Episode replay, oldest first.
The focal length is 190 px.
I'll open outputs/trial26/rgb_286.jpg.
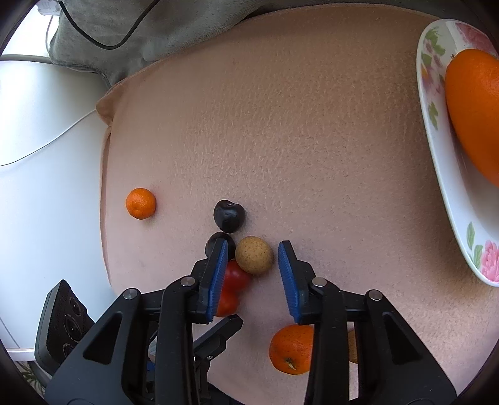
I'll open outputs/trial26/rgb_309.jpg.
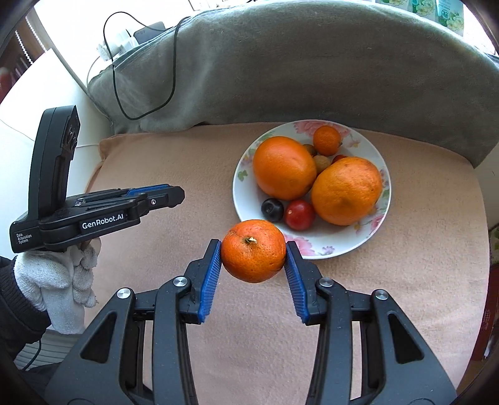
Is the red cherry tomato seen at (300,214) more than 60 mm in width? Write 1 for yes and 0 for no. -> 0
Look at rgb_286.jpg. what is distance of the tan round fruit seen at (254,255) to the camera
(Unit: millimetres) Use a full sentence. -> The camera sees the tan round fruit seen at (254,255) at a depth of 118 mm.
